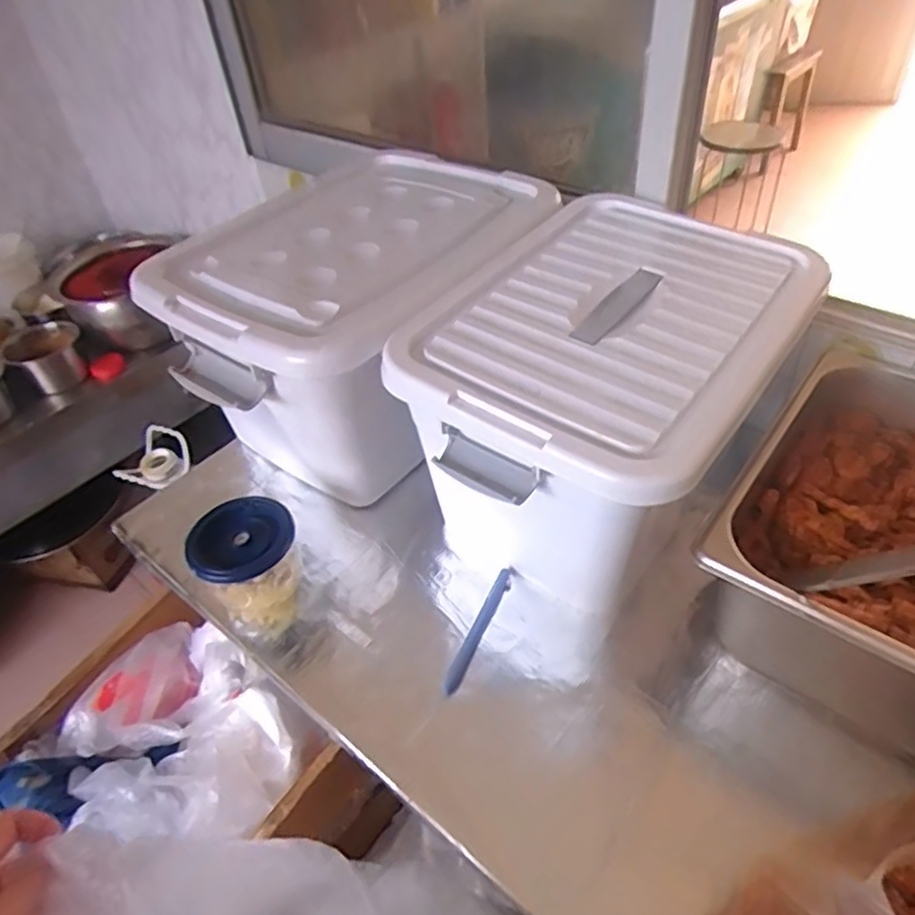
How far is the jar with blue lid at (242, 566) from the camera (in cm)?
64.8
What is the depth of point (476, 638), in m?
0.62
